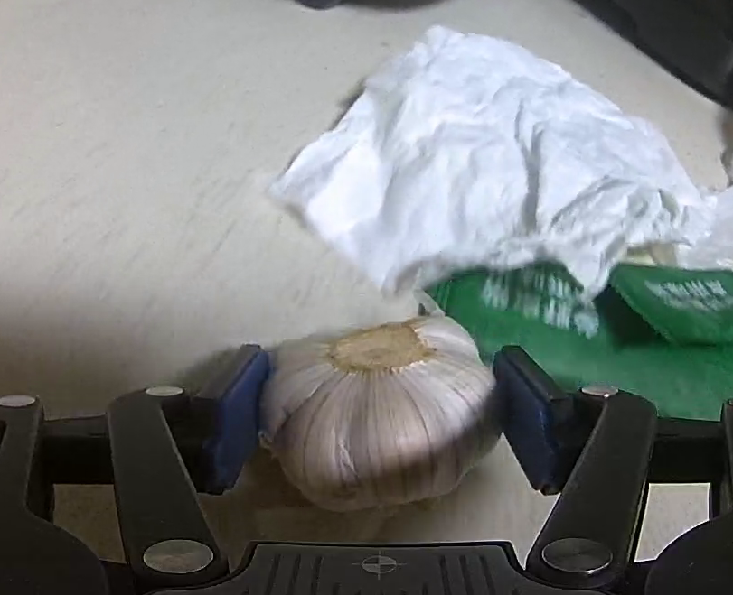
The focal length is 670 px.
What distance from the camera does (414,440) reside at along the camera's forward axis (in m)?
0.125

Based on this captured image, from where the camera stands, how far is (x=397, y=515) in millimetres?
165

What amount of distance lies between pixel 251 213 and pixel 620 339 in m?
0.125

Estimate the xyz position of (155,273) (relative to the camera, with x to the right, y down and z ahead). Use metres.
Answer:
(-0.061, -0.006, 0.188)

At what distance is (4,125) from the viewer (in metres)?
0.202

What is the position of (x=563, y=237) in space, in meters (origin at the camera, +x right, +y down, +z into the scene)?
(0.064, -0.018, 0.212)

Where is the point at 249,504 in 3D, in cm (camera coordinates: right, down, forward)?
(-2.8, 5.0, 15.6)

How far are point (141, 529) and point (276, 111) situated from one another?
0.662 feet

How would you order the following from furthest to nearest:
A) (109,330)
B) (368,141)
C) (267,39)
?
(267,39)
(368,141)
(109,330)

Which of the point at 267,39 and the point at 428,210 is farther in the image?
the point at 267,39

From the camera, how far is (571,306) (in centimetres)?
20.5

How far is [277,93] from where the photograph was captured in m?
0.253

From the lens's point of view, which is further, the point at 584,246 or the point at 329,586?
the point at 584,246

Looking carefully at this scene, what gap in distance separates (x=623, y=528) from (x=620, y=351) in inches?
5.73

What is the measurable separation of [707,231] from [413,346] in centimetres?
18.4

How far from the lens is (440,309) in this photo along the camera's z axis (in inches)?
8.32

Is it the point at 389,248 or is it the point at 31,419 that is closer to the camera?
the point at 31,419

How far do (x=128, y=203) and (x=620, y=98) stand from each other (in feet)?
0.864

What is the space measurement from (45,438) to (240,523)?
0.072m

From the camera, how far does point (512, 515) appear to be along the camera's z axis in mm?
175

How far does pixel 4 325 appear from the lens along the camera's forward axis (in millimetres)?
163

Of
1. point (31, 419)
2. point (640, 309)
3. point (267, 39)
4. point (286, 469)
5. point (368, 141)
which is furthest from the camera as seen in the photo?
point (267, 39)

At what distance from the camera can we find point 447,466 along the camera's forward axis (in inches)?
5.07
